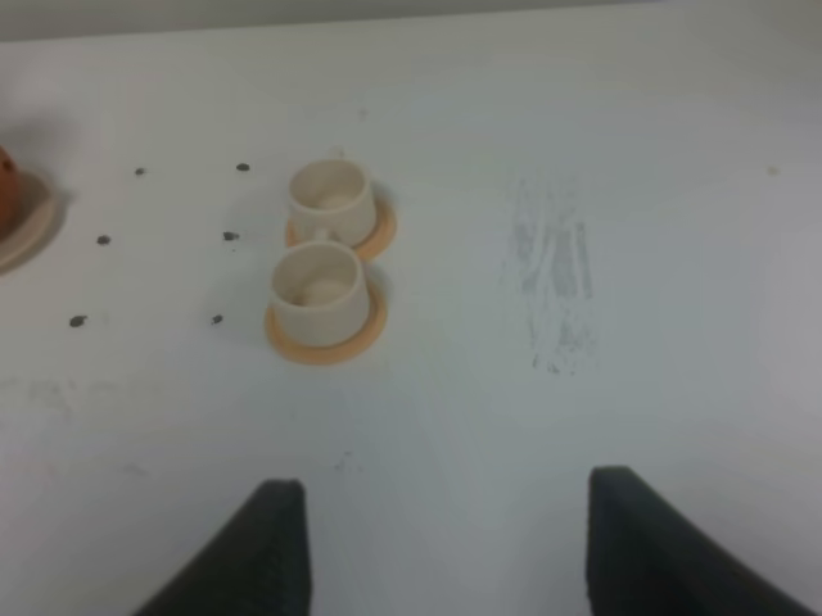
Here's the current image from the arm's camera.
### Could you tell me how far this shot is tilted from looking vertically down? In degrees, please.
41

